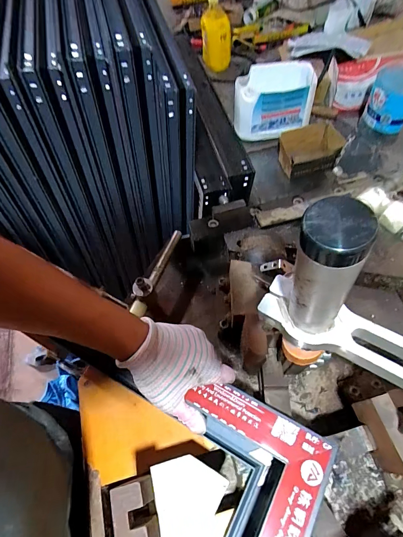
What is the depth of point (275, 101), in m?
0.797
